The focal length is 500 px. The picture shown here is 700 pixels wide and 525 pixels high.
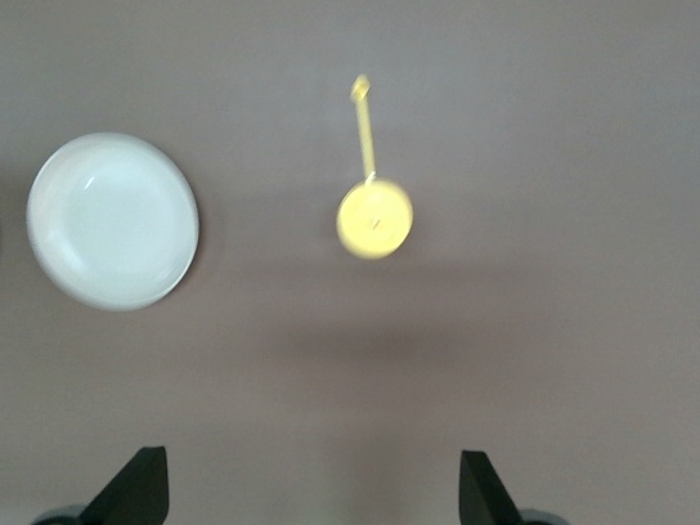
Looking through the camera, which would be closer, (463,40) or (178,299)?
(463,40)

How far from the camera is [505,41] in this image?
54.8 cm

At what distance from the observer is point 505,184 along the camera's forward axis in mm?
577

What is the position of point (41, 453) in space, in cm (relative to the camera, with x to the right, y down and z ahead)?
(-42.2, 26.2, 66.7)

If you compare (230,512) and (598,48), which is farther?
(230,512)

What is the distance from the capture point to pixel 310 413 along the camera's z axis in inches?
25.20

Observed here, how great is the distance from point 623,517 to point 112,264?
2.441ft

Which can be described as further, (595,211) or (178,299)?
(178,299)

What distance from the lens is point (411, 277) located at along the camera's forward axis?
0.602 meters

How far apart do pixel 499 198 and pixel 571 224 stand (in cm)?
9.1

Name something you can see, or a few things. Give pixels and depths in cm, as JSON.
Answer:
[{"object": "yellow squeeze bottle", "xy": [373, 219], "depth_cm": 41.9}]

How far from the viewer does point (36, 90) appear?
577 mm

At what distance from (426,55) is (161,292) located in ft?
1.337

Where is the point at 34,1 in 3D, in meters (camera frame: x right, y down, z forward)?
(-0.350, -0.288, 0.559)

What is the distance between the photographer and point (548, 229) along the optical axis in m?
0.585

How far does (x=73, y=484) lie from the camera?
674mm

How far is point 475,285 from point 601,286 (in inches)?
5.96

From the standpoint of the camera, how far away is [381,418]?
25.13 inches
